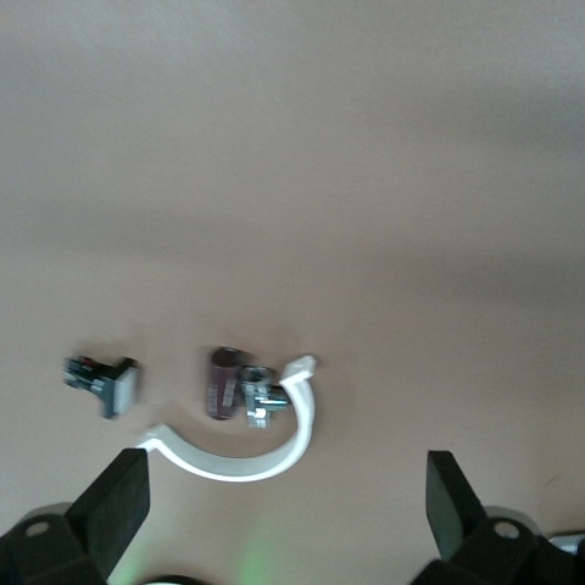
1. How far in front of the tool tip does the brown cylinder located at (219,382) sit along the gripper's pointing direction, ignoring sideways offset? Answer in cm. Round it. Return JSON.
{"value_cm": 24}
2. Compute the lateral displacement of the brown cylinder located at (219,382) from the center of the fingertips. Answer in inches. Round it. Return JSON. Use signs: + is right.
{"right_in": -3}
